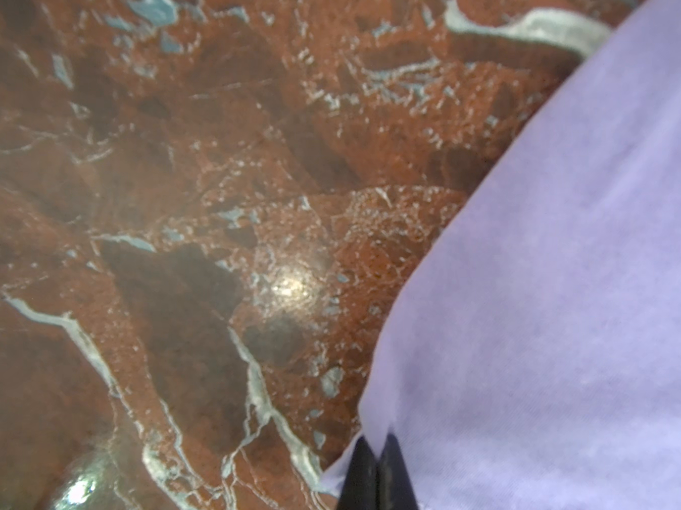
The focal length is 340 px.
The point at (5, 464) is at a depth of 4.8 in.
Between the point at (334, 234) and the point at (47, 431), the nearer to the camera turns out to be the point at (334, 234).
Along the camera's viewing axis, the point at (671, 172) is 2.5 in out.
